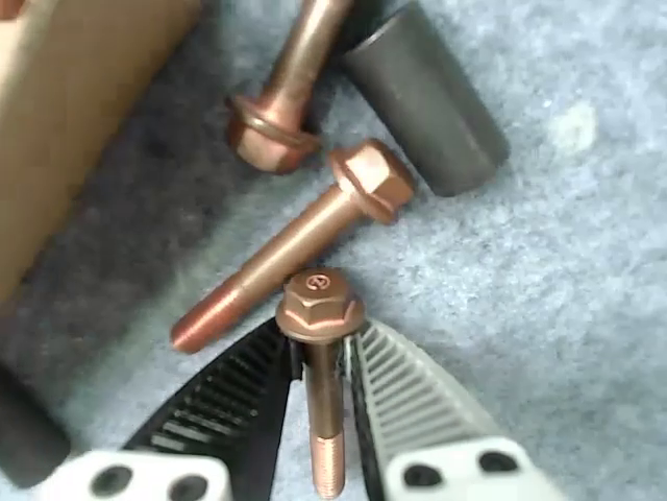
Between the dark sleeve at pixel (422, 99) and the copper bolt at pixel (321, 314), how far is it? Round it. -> 5 centimetres
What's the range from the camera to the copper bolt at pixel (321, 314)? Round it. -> 11 centimetres
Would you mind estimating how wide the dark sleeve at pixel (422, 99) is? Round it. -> 2 centimetres
